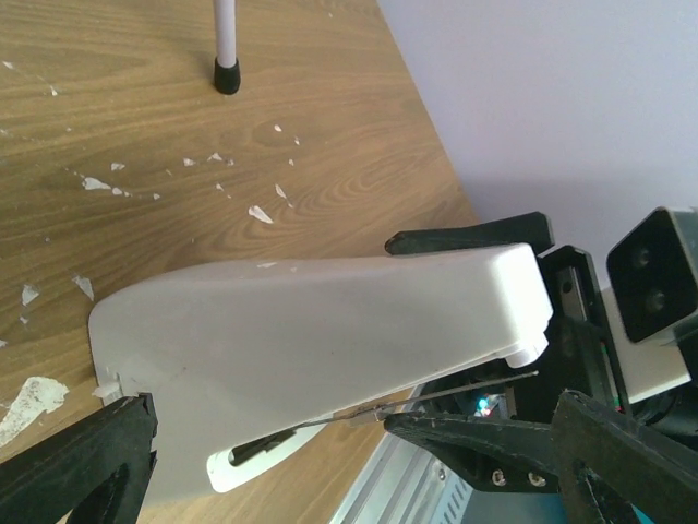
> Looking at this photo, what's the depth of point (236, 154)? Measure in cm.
32.2 centimeters
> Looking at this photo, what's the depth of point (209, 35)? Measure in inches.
13.3 inches
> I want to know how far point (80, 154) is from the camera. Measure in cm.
23.4 centimeters
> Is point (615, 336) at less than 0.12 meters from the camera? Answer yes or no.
no
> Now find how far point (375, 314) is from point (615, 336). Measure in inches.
5.0 inches
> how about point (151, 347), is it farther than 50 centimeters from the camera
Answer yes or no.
no
